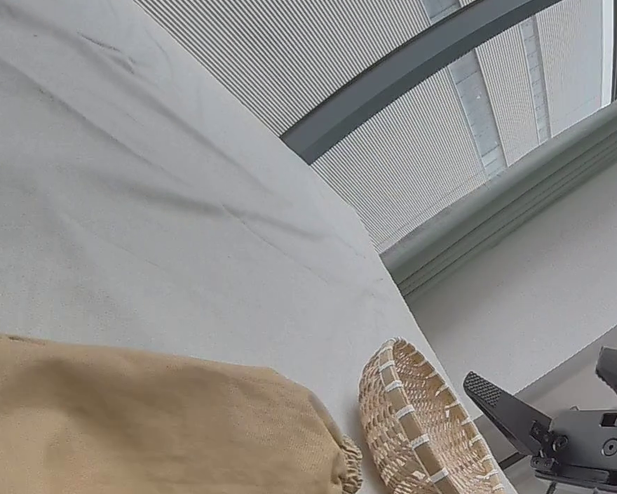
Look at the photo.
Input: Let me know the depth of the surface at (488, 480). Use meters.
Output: 0.400
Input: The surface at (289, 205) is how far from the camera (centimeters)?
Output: 75.9
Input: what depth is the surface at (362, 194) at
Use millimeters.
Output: 1515
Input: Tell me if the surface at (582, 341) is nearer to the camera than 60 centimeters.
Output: No
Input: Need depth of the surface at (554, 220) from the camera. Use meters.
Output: 1.695
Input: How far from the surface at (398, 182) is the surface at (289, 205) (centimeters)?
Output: 89.0
